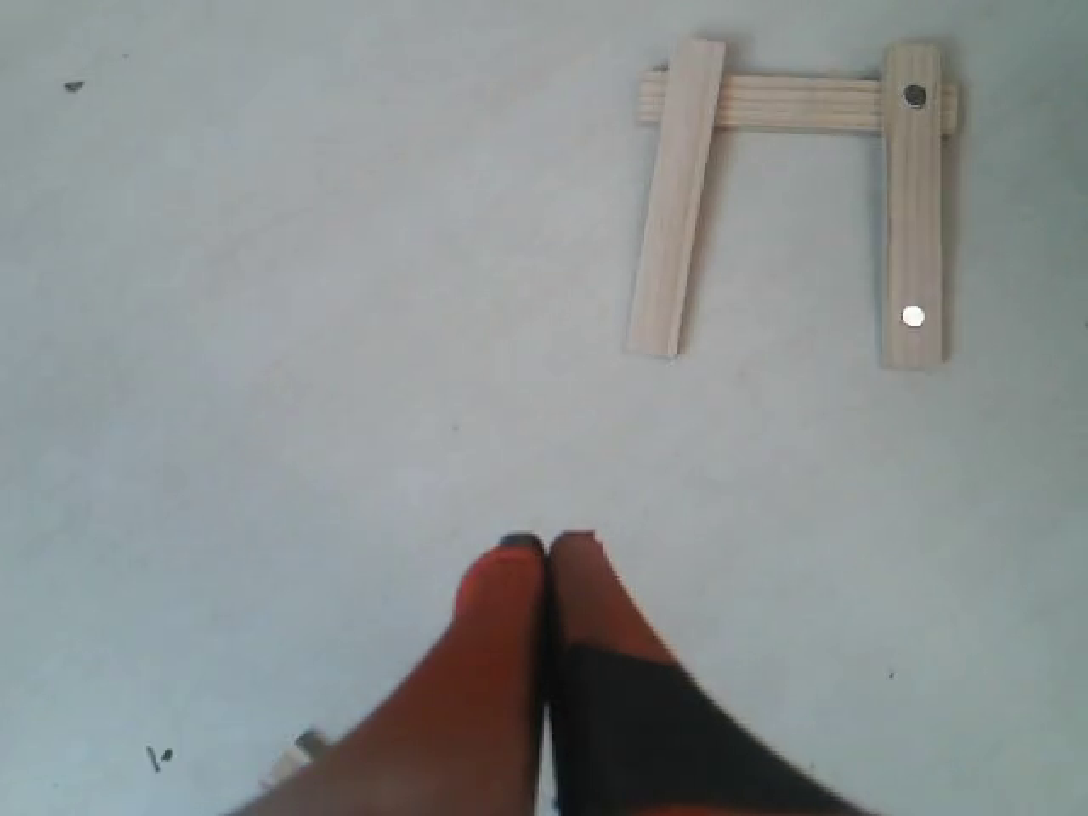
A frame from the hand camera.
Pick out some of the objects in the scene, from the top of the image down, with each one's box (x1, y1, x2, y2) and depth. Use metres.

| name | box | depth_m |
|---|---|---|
| wooden strip | [627, 39, 726, 357] | 0.288 |
| wooden strip | [882, 44, 944, 369] | 0.290 |
| wooden strip | [638, 71, 959, 136] | 0.293 |
| black screw | [903, 83, 928, 109] | 0.290 |

